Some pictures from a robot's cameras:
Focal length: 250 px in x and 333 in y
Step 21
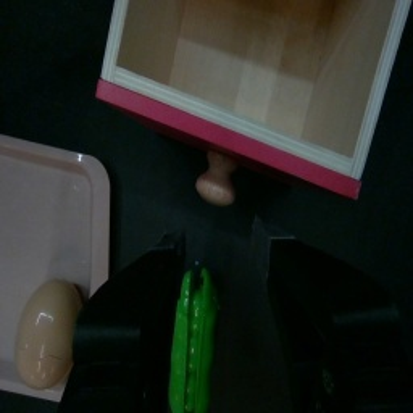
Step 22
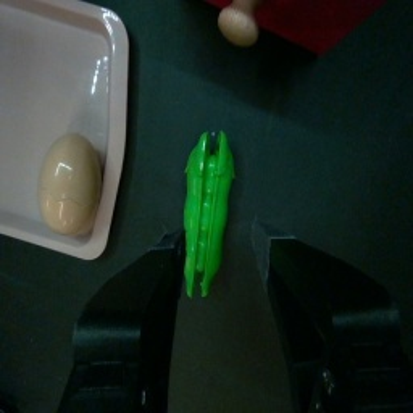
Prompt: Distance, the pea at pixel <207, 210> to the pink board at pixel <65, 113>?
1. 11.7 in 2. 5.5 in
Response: 2

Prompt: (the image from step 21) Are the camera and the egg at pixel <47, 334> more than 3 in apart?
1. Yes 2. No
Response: 1

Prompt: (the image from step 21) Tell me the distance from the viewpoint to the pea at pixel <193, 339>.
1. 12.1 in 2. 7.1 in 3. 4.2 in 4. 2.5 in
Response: 2

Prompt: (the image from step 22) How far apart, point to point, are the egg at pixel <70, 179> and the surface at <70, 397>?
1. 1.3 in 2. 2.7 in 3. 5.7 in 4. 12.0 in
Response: 3

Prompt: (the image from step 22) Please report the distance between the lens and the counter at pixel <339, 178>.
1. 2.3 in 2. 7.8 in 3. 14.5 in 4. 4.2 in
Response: 2

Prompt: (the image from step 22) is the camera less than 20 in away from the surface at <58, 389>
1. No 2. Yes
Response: 2

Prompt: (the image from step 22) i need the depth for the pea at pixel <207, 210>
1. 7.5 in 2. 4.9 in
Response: 1

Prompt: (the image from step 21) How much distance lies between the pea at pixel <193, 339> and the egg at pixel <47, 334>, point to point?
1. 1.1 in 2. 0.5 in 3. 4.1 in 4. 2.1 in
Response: 3

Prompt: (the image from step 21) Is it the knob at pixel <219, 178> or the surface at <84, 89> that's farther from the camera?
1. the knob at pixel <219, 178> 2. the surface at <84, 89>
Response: 2

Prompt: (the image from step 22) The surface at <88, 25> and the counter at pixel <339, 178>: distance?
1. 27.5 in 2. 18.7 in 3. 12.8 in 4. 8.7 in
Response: 4

